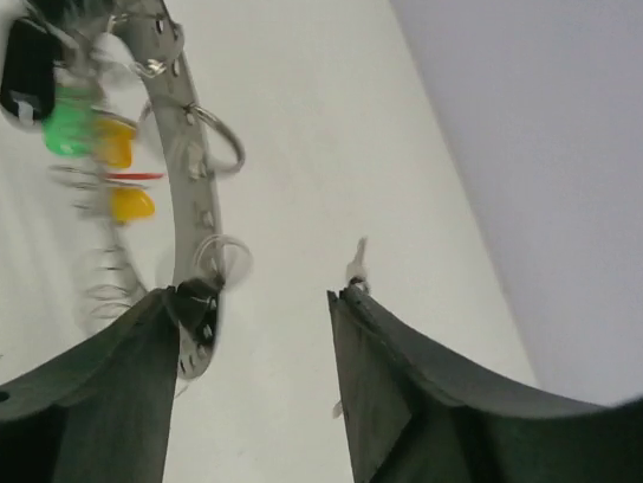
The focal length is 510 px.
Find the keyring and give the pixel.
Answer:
(187, 147)

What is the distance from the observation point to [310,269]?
0.49 m

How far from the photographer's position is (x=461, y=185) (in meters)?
0.70

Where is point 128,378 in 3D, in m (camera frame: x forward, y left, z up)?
(0.086, 0.034, -0.024)

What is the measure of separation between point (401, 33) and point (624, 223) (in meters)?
0.35

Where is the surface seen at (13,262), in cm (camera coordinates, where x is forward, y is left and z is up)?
(32.1, 20.8, -1.4)

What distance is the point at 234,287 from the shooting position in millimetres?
432

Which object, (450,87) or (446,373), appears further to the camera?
(450,87)

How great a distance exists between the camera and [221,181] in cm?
44.7

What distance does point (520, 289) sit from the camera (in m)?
0.68

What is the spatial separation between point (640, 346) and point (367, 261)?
0.32m

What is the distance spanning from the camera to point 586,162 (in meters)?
0.59

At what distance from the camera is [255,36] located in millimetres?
515

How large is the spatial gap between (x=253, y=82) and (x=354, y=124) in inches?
5.34

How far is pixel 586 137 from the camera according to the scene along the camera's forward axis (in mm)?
580

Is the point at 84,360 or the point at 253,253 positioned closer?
the point at 84,360

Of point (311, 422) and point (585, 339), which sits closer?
point (311, 422)

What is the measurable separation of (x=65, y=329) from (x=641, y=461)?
0.36m
